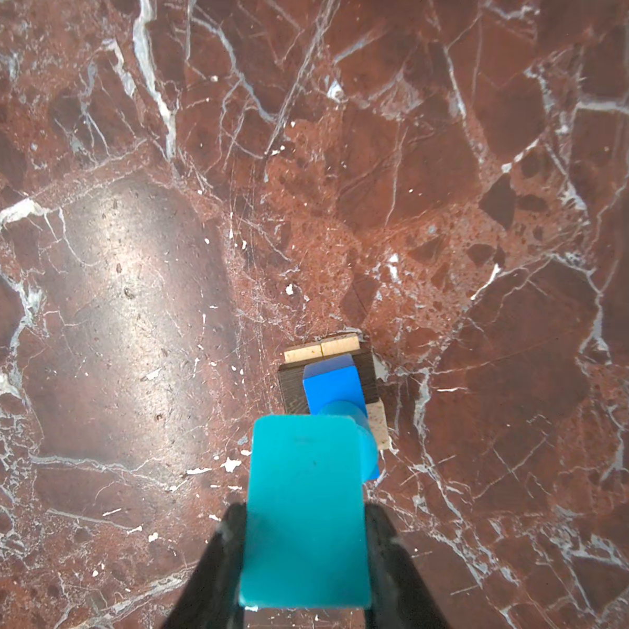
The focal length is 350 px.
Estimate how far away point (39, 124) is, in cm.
24.1
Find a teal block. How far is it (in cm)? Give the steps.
Position in the image: (304, 549)
Edge pixels: (247, 512), (364, 511)
Apparent span = sqrt((364 - 247)^2 + (512 - 511)^2) = 117 px
Actual span: about 2.9 cm
Depth = focal length * actual span / apparent span = 350 * 2.9 / 117 = 8.7 cm
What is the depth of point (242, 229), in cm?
24.2
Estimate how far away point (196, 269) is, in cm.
24.6
